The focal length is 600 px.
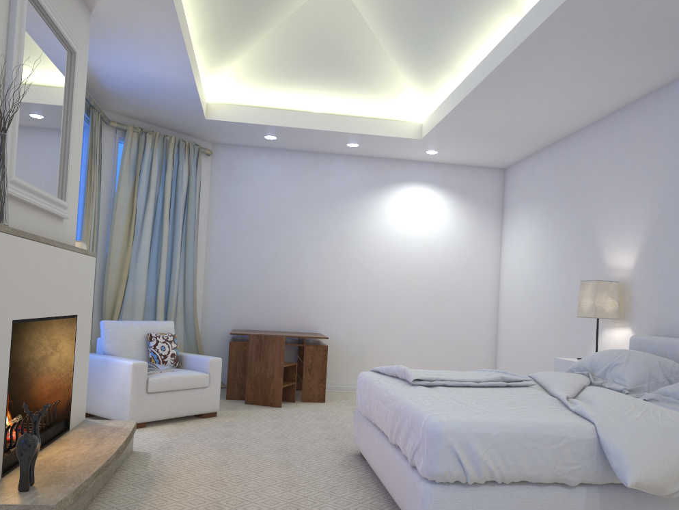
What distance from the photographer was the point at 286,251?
249 inches

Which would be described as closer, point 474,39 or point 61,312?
point 61,312

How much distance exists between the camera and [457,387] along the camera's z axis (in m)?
3.00

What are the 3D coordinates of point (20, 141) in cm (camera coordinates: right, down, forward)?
(-135, -48, 258)

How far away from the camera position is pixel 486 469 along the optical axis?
2150 mm

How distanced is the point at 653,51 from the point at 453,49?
1426 mm

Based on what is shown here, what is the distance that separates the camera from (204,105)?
17.5 ft

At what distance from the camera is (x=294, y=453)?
3.59 meters

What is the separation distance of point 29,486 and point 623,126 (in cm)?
443

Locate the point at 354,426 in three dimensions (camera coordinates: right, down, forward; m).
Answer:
(0.09, 1.04, 3.62)

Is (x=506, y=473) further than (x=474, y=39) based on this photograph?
No

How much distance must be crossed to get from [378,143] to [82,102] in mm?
3102

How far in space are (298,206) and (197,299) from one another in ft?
4.67

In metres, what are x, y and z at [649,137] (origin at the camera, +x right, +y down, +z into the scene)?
(2.16, -0.82, 4.25)

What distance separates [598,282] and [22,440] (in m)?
3.71

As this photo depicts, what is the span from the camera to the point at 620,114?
462 centimetres

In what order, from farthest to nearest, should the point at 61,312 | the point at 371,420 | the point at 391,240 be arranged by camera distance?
the point at 391,240
the point at 371,420
the point at 61,312

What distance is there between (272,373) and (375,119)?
2.51 meters

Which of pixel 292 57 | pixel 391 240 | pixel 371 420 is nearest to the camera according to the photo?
pixel 371 420

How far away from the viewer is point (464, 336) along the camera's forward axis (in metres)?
6.53

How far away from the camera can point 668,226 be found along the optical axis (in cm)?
397

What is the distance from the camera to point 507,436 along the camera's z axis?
85.7 inches

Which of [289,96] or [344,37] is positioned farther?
[289,96]
